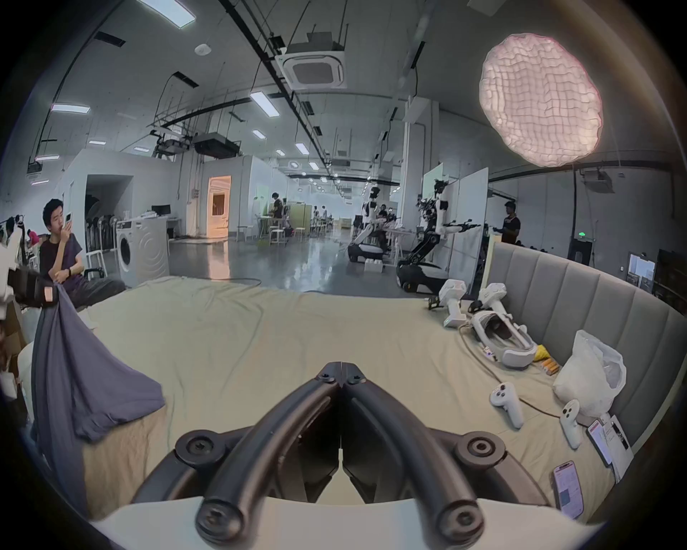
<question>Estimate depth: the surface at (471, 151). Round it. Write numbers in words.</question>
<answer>five hundred forty-nine centimetres</answer>
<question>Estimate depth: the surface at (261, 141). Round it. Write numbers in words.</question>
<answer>six hundred four centimetres</answer>
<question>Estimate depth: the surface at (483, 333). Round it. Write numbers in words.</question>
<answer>fifty-seven centimetres</answer>
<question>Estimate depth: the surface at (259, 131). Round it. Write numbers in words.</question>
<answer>five hundred sixty-one centimetres</answer>
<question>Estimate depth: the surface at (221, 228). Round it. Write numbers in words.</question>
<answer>six hundred forty-three centimetres</answer>
